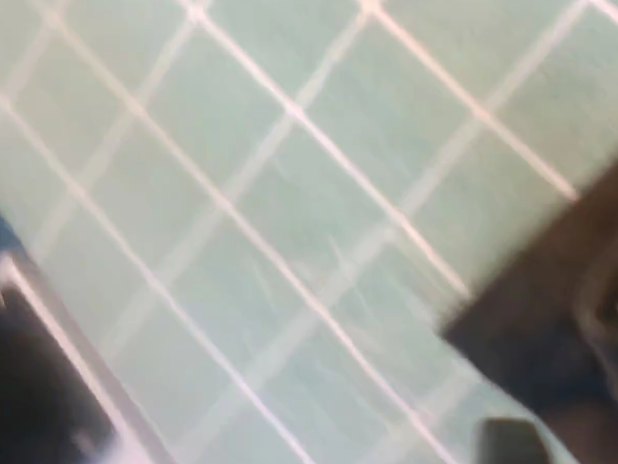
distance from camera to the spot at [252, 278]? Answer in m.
0.320 metres
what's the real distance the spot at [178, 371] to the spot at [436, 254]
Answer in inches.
4.4 inches
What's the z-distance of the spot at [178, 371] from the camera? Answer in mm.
340 millimetres
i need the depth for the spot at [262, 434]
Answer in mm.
320 millimetres
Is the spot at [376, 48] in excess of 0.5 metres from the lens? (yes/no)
No
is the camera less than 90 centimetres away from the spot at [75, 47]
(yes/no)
Yes
